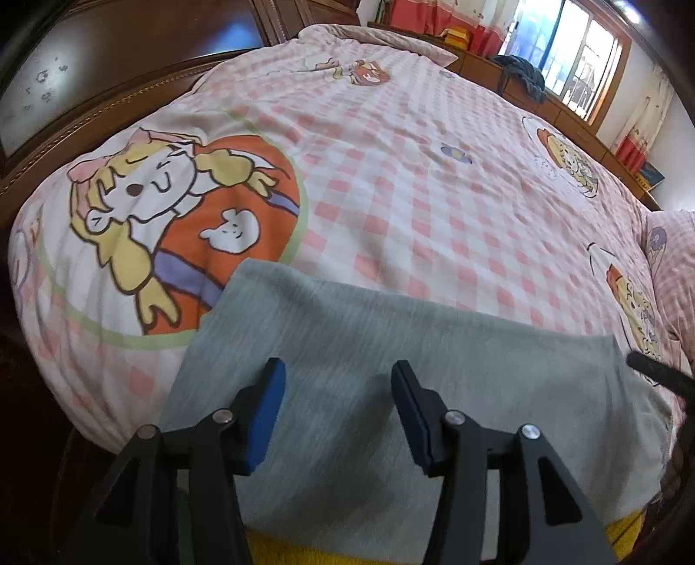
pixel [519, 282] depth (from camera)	18.9 cm
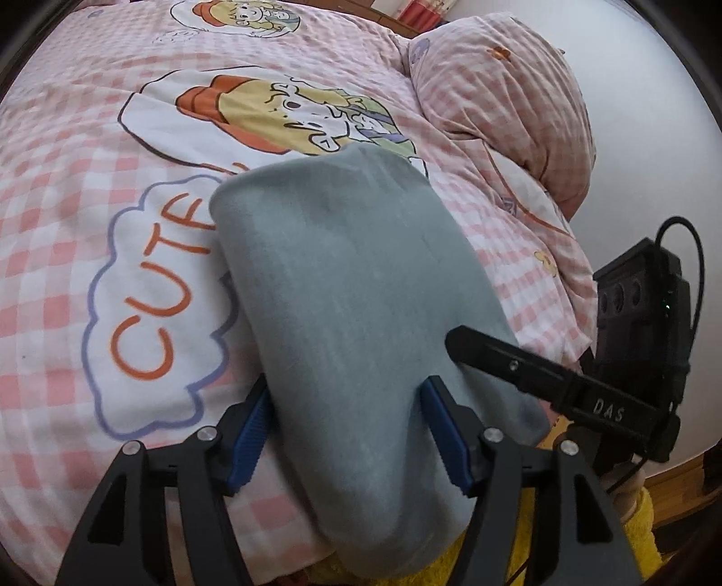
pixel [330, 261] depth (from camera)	11.1 cm
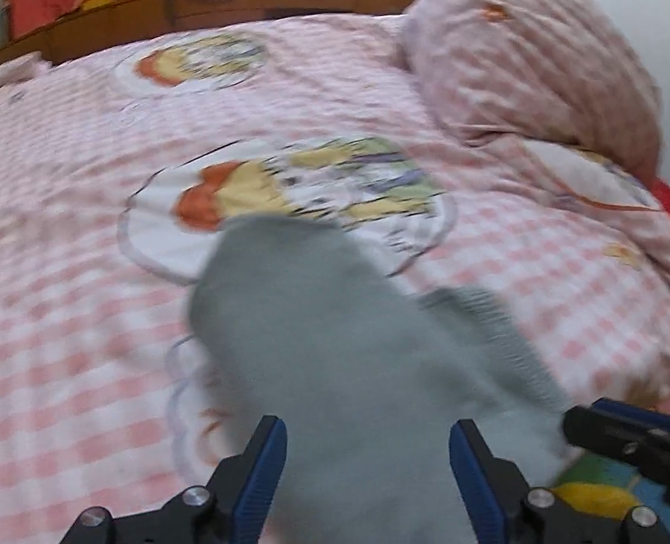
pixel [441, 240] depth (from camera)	31.3 cm
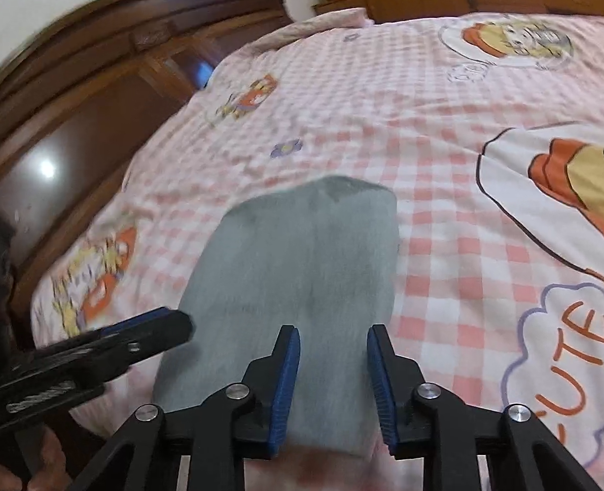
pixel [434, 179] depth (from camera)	26.7 cm
